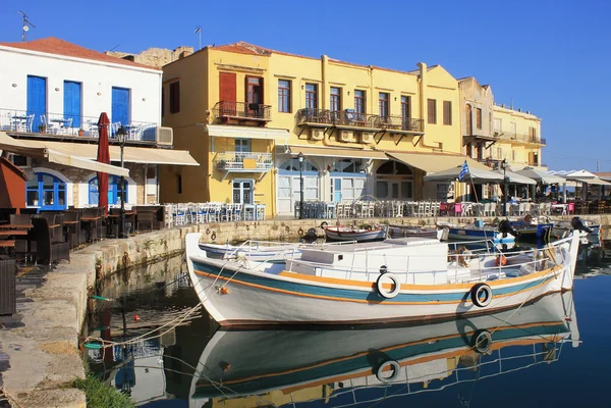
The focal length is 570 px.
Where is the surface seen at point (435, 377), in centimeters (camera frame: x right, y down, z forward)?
(193, 259, 856)

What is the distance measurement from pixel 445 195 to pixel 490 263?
2205 centimetres

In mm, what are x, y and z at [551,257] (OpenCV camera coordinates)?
(5882, 1279, 13742)

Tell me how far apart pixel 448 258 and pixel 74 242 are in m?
9.37

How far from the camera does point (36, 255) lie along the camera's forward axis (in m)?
10.8

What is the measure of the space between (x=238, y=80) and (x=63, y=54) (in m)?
8.13

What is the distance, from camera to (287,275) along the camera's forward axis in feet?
32.6

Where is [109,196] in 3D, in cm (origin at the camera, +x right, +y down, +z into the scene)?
(-803, -31, 2353)

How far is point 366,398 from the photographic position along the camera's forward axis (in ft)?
25.2

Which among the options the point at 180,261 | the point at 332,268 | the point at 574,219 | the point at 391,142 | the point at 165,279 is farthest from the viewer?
the point at 391,142

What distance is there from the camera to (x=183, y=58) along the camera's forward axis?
2920 cm

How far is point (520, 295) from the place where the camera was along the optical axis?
1257 cm

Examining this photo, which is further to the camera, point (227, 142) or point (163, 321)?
point (227, 142)

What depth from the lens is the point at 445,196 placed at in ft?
118

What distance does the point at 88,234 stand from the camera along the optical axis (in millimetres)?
14883

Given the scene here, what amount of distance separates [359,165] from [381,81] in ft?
16.9

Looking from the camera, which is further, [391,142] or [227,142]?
[391,142]

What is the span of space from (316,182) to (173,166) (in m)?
7.58

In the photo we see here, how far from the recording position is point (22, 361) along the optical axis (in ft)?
17.6

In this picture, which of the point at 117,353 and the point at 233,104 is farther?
the point at 233,104

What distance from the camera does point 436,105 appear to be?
35.9 meters

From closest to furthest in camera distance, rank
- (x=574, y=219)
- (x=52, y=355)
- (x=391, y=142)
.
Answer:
1. (x=52, y=355)
2. (x=574, y=219)
3. (x=391, y=142)

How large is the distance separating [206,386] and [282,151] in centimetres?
2244
